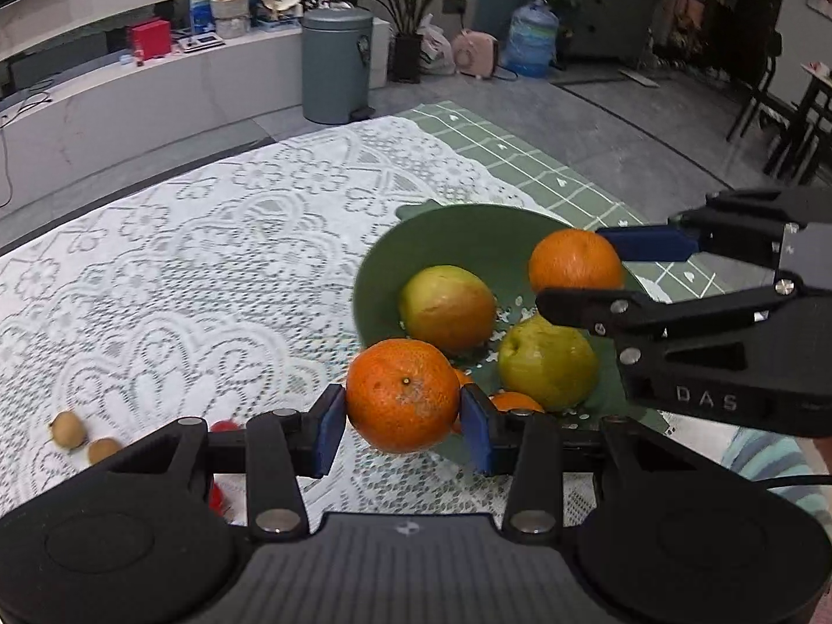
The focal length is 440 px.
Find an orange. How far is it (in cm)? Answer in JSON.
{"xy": [403, 387], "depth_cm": 13.9}
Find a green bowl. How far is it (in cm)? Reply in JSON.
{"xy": [490, 240], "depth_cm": 32.1}
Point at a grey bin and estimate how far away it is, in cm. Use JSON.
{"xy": [335, 35], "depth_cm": 120.9}
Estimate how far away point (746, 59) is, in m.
3.25
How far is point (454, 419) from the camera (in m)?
0.14
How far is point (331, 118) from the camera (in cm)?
144.6
